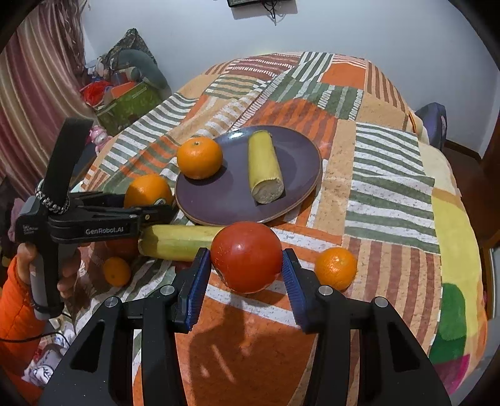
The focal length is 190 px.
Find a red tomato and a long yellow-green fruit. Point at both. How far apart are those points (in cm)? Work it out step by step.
Red tomato: at (247, 256), depth ≈ 10.5 cm
Long yellow-green fruit: at (178, 242), depth ≈ 16.4 cm
Difference in the image plane ≈ 6.1 cm
Depth difference = 16.4 - 10.5 = 5.9 cm
Total distance = √(difference in the image plane² + depth difference²) = √(6.1² + 5.9²) = 8.5 cm
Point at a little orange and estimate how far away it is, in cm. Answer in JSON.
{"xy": [336, 267], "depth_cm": 13.1}
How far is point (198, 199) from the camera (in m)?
0.24
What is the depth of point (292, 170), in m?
0.23
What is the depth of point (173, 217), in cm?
22.9
